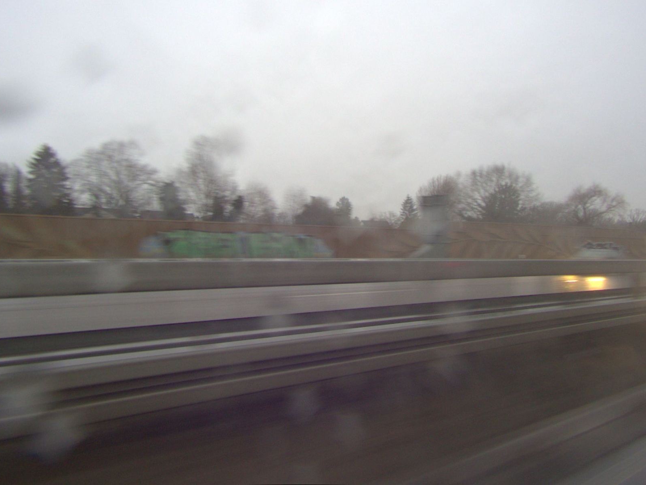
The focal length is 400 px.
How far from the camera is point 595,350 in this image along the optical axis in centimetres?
583

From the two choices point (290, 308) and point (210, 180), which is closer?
point (290, 308)

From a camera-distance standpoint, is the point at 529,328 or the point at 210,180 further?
the point at 210,180

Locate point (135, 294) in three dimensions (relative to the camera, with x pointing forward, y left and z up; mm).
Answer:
(2285, 1108, -293)

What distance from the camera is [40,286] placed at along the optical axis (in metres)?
2.01

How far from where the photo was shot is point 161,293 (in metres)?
2.35

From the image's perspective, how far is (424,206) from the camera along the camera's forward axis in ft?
93.5

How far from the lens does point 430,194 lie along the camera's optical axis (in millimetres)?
27862

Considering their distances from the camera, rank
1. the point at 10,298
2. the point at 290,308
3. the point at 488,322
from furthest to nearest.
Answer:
the point at 488,322
the point at 290,308
the point at 10,298

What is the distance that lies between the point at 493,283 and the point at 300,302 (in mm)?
2538

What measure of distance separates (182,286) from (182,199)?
5939 cm

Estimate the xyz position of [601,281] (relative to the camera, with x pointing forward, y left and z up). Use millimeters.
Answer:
(6081, -4078, -551)

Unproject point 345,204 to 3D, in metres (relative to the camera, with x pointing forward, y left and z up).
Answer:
(70.97, -3.89, 6.53)

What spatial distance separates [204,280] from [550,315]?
385 centimetres

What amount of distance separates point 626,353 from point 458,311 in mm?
3071

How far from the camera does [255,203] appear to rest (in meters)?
66.0

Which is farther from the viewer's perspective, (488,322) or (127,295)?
(488,322)

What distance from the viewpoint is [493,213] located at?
67.1 m

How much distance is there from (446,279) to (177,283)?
2534 mm

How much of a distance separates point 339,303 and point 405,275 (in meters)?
0.65

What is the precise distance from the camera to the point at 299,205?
5929 centimetres

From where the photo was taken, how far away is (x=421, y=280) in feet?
12.1

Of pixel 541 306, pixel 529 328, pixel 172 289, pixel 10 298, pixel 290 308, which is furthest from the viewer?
pixel 541 306
